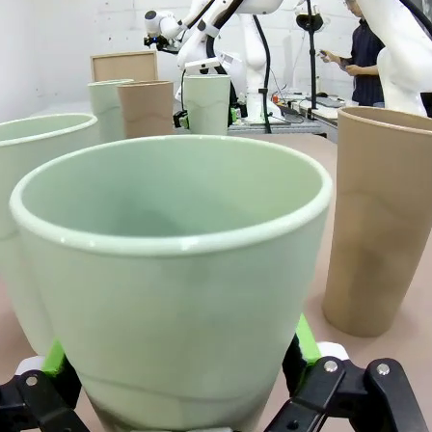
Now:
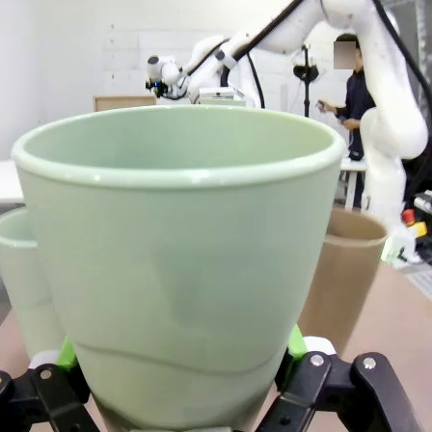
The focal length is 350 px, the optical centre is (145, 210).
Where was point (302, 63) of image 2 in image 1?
[305, 12]
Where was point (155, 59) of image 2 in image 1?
[152, 14]
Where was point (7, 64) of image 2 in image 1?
out of view
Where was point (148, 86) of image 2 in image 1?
[147, 42]
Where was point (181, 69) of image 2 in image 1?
[181, 22]
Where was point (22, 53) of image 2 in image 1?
[15, 21]
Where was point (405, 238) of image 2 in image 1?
hidden
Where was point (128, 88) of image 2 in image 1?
[126, 47]
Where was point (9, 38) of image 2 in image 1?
[0, 6]
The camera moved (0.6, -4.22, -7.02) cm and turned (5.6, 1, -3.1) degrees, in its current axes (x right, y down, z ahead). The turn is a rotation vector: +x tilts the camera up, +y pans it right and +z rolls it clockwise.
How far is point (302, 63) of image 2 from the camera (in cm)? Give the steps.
Match in image 1: (305, 12)
Lens distortion: too large to triangulate
Depth ≈ 187.9 cm
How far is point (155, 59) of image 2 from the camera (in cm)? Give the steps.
Match in image 1: (152, 14)
Lens distortion: too large to triangulate
Depth ≈ 195.6 cm
